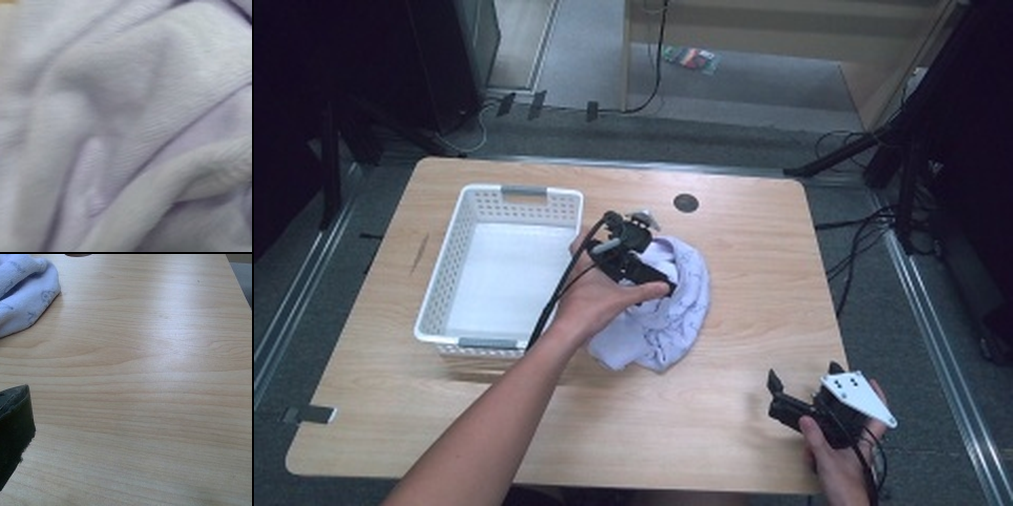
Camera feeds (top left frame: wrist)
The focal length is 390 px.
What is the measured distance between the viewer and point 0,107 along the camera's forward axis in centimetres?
17.2

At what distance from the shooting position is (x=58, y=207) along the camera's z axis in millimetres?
157

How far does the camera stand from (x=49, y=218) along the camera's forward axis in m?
0.155

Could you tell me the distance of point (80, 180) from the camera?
15.8cm

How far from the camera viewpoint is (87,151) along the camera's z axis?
159 mm

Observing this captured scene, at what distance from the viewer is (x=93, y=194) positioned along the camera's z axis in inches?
6.09
